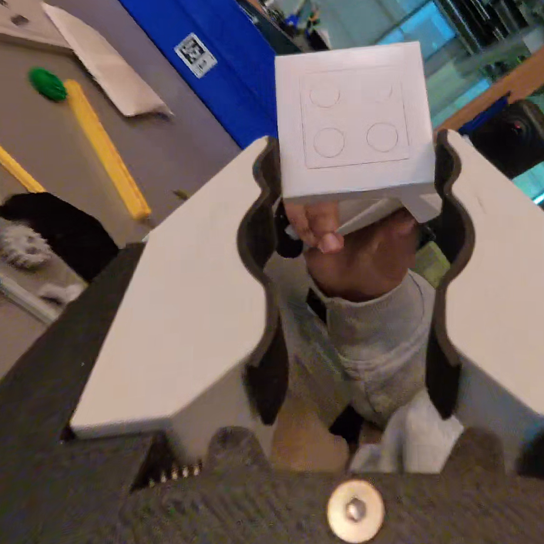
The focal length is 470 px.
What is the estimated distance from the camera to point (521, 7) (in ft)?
12.961

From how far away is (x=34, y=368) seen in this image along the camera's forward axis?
81 millimetres

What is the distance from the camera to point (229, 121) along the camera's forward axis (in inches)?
21.54

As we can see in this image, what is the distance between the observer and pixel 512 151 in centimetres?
29.0

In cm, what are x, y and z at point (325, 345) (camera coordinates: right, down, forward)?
(4.9, 5.7, 40.6)

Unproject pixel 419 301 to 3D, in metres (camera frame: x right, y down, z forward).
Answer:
(0.119, 0.022, 0.365)

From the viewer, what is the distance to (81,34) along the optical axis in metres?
0.350

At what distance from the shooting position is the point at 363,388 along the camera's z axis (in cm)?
37.6

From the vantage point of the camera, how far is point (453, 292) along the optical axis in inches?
3.08

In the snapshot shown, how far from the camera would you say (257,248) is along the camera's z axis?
102 mm

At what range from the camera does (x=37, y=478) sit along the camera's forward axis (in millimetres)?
68
